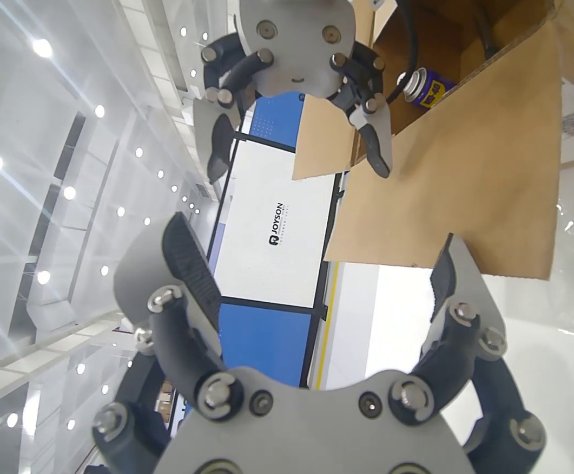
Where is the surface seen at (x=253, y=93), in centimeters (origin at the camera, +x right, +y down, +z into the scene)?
(-2.2, -9.3, 16.4)

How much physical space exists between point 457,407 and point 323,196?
2396mm

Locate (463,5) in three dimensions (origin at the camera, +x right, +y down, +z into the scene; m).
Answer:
(0.260, -0.345, 0.320)

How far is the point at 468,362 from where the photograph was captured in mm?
67

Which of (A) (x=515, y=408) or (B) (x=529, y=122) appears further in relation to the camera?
(B) (x=529, y=122)

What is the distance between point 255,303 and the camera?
2.435 meters

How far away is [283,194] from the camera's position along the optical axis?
99.36 inches

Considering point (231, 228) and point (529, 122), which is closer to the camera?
point (529, 122)

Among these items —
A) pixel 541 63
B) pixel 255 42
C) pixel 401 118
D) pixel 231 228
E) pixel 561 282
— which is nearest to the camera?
pixel 541 63

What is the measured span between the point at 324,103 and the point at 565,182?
0.312 m

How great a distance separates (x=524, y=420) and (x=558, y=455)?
0.235 m

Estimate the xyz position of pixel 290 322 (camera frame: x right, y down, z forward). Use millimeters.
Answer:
(34, 802, 2478)

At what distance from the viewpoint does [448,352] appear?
6.9 cm

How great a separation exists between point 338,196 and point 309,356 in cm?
159.2

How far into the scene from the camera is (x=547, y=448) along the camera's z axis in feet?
0.599

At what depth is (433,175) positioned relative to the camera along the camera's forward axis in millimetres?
160

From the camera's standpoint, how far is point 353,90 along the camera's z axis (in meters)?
0.157

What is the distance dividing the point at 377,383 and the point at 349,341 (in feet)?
6.550

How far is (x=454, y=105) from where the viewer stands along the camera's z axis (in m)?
0.154

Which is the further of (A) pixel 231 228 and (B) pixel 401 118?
(A) pixel 231 228

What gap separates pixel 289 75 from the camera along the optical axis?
6.09 inches

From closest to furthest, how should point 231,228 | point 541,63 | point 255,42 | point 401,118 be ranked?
1. point 541,63
2. point 255,42
3. point 401,118
4. point 231,228

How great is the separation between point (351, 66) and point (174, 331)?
0.532ft
